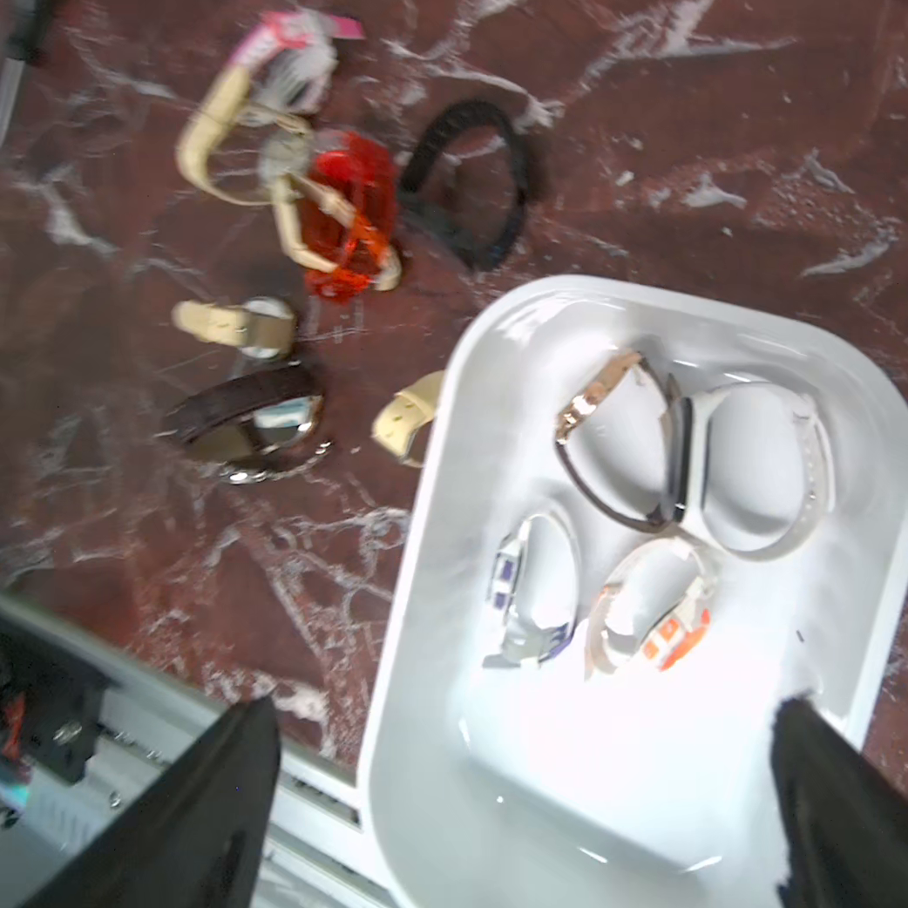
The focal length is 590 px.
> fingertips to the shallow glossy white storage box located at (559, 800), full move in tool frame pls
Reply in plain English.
About 2.1 cm to the right, 19.5 cm down and 10.5 cm forward.
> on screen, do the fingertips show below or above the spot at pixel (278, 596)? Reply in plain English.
In the picture, the fingertips are below the spot at pixel (278, 596).
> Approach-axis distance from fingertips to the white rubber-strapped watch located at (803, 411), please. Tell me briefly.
Around 14.4 cm to go.
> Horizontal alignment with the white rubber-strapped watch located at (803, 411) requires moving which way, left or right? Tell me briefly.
Right, no doubt.
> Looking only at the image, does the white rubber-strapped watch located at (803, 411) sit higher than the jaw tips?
Yes.
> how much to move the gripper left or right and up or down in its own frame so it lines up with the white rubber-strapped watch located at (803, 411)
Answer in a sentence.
To center the white rubber-strapped watch located at (803, 411) on the tool axis, the gripper moves 11.3 cm to the right and 2.2 cm down.
